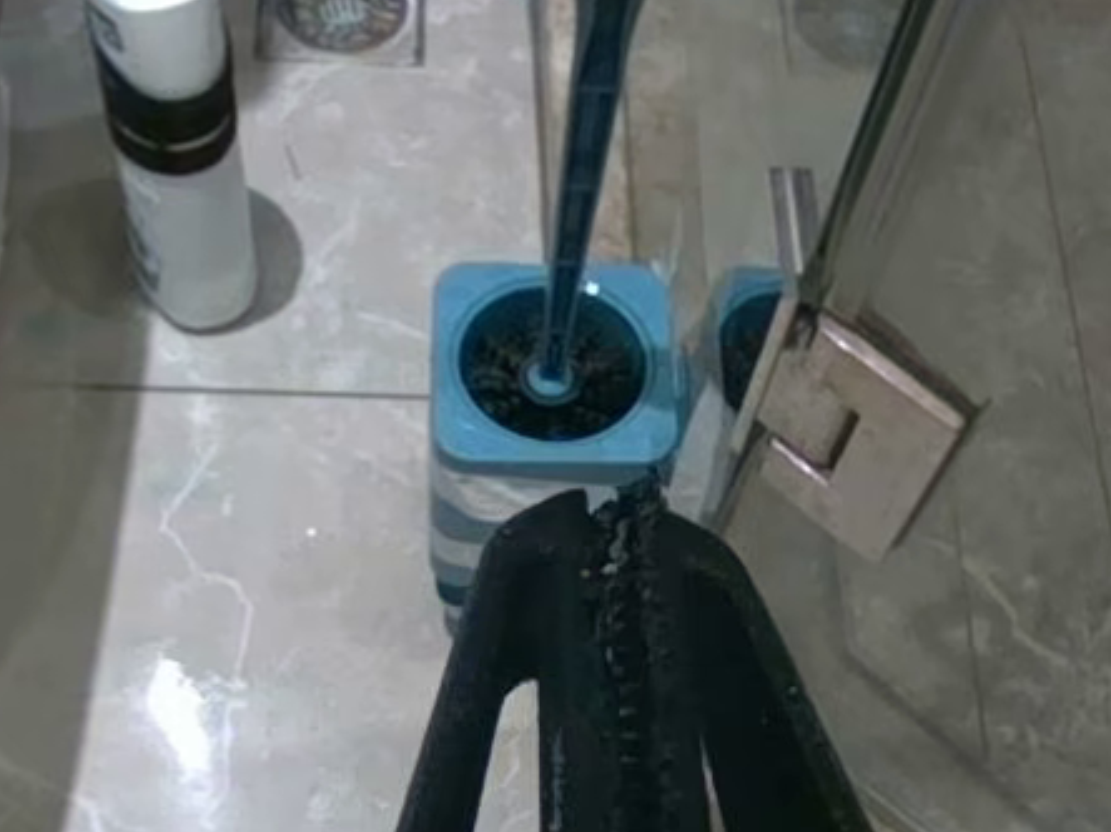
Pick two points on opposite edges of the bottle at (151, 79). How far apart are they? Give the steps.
Physical size ≈ 5.6 cm
Edge pixels: (103, 87), (232, 68)
Size in pixels = √((232 - 103)² + (87 - 68)²) = 130 px
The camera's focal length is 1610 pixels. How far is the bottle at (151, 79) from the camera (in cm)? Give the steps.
Depth = focal length · physical size / size in pixels = 1610 · 5.6 / 130 = 69.4 cm
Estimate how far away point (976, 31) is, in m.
0.36
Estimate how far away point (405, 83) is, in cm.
92.0
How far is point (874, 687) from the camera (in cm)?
58.9
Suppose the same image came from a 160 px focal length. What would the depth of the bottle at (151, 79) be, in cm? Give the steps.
Depth = focal length · physical size / size in pixels = 160 · 5.6 / 130 = 6.9 cm
